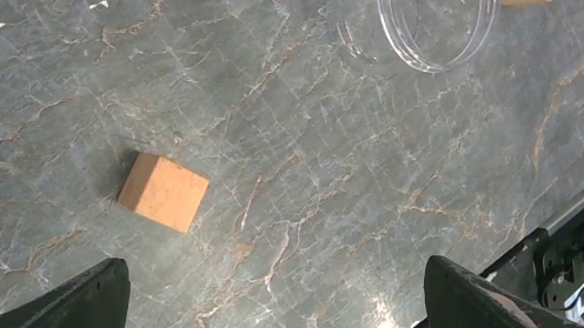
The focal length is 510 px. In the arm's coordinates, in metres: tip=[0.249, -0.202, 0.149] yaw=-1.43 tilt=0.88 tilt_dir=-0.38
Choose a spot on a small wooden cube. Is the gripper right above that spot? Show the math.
Small wooden cube: at (164, 191)
Spot straight below the gripper: (158, 211)
Error right in the image ~ 0.002 m
Error up in the image ~ 0.010 m
Image right, in the arm's axes = (cos(yaw), sin(yaw)) = (cos(-1.43), sin(-1.43)) = (0.140, -0.990)
Image up, in the arm's axes = (-sin(yaw), cos(yaw)) = (0.990, 0.140)
Move = error right * image right + error up * image up = 0.002 * (0.140, -0.990) + 0.010 * (0.990, 0.140) = (0.010, -0.001) m
Target = tip + move = (0.249, -0.202) + (0.010, -0.001) = (0.259, -0.203) m
Length of the move = sqrt(0.010**2 + (-0.001)**2) = 0.010 m
Lined up (within 0.02 m)? 0.010 < 0.02, so yes
